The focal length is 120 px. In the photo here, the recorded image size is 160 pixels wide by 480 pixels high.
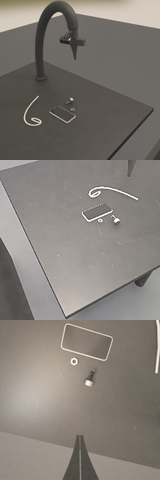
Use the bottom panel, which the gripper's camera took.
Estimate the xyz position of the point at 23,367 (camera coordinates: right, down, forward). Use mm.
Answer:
(-180, -105, 390)

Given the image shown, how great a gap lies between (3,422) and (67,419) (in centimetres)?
23.5

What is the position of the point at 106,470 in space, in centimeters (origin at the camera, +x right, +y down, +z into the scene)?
(36.0, 94.8, 164.1)

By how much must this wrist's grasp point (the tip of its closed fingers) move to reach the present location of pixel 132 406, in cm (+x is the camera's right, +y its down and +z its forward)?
(18.6, -1.9, 28.9)

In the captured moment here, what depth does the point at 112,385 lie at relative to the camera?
1.343 feet

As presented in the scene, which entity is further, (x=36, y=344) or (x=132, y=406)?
(x=132, y=406)

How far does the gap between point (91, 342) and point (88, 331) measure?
29 millimetres

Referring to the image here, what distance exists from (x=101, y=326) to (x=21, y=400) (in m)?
0.351

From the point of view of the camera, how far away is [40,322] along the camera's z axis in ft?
1.165

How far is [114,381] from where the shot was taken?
40.5cm

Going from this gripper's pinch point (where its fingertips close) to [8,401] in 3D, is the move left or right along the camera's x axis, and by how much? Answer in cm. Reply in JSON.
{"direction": "left", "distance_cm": 24.8}

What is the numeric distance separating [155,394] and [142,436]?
0.166 meters

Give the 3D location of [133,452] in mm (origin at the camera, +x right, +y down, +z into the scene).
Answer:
(212, 208, 487)

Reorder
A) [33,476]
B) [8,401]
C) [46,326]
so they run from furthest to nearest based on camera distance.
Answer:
[33,476]
[8,401]
[46,326]

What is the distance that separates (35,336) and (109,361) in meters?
0.238

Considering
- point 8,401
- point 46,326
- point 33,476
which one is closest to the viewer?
point 46,326

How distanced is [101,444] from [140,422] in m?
0.167

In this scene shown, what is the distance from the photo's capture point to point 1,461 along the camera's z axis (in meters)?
1.586

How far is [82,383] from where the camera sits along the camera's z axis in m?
0.407

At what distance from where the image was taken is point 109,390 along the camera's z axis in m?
0.414

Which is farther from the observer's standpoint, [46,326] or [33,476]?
[33,476]

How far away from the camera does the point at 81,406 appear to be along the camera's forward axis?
430mm

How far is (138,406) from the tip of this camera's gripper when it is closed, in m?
0.356

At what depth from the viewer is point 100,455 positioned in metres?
1.572

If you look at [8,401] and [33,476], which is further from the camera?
[33,476]

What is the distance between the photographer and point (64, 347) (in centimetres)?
36.7

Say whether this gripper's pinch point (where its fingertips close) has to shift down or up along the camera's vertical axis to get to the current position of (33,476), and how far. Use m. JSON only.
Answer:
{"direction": "down", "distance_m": 1.001}
